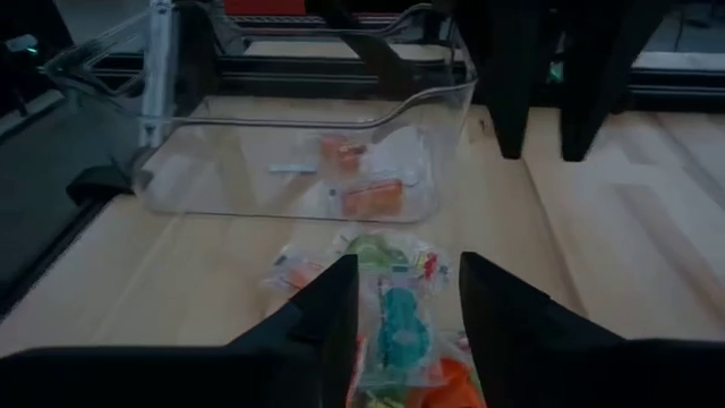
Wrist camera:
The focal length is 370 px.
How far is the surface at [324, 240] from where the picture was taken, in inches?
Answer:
10.0 inches.
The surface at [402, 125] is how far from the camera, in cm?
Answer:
21.4 centimetres.
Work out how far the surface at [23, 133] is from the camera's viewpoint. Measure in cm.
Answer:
35.7 centimetres.
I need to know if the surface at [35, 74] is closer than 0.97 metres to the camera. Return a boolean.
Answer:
True
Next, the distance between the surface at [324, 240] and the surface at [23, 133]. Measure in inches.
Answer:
13.3 inches.
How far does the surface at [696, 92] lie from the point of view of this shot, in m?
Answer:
0.390 metres.
